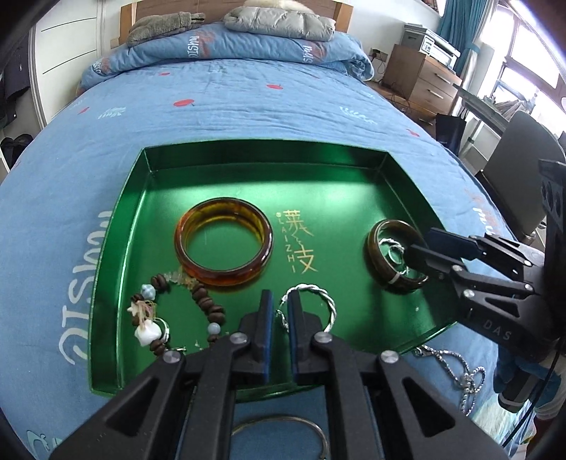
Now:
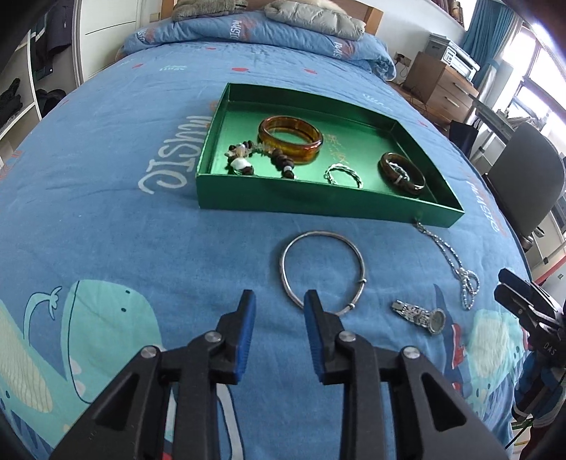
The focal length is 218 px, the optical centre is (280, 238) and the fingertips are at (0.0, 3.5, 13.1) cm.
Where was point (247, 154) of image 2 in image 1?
[152, 310]
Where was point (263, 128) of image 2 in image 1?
[177, 243]
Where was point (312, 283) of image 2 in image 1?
out of view
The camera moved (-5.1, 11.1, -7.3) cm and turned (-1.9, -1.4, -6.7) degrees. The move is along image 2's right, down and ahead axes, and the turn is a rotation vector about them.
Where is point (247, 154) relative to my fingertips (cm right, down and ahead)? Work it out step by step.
Same point in image 1: (152, 310)
Lens distortion: too large to triangulate
Estimated depth: about 19.1 cm
Right of the camera: about -3.0 cm
Down from the camera: about -7.9 cm
From the fingertips = (right, down, depth) - fingertips = (-3.0, -7.9, 19.1) - (0.0, 3.5, 13.1) = (-3.0, -11.4, 6.0) cm
If I closed now, would that point be between the fingertips? no
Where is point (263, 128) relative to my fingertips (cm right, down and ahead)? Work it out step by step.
Same point in image 1: (177, 243)
Lens distortion: too large to triangulate
Estimated depth: about 21.7 cm
Right of the camera: about -1.9 cm
Down from the camera: about -12.1 cm
From the fingertips = (right, down, depth) - fingertips = (-1.9, -12.1, 21.7) - (0.0, 3.5, 13.1) = (-1.9, -15.6, 8.6) cm
If I closed now, would that point be between the fingertips? no
